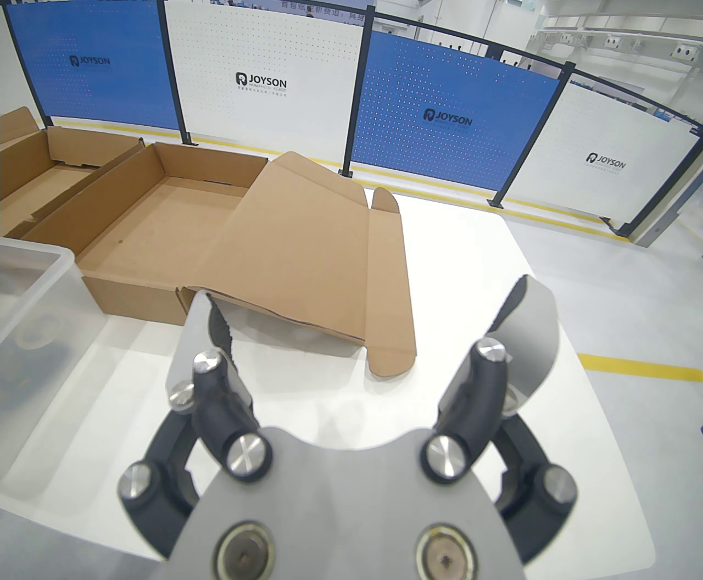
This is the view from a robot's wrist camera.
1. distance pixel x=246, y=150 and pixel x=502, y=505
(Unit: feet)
~9.2 feet.
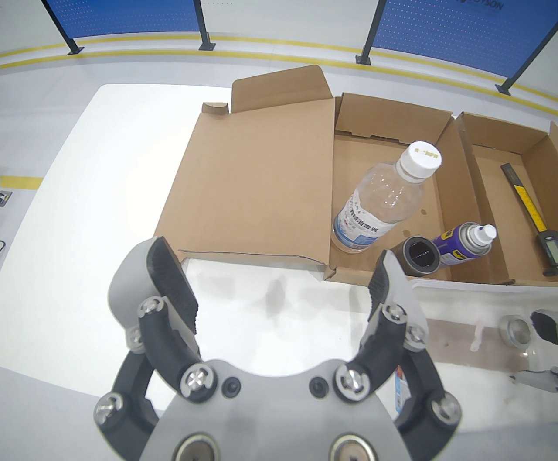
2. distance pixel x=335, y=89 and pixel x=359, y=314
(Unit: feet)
~6.3 feet.
